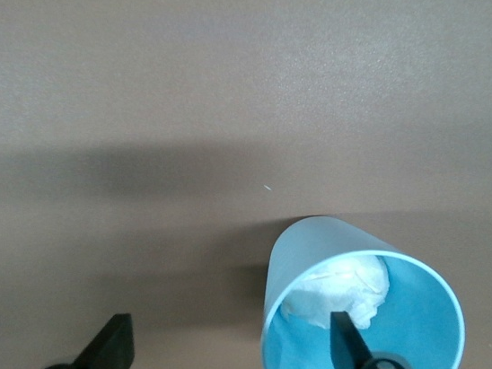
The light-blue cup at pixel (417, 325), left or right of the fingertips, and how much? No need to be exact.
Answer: From here, 0.08 metres right.
